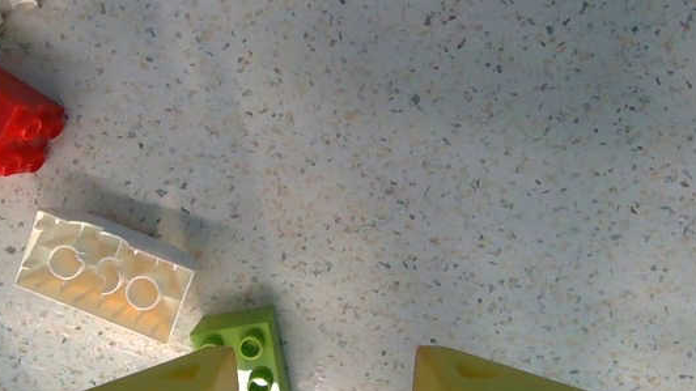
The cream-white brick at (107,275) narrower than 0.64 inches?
nope
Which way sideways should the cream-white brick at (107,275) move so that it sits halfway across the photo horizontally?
right
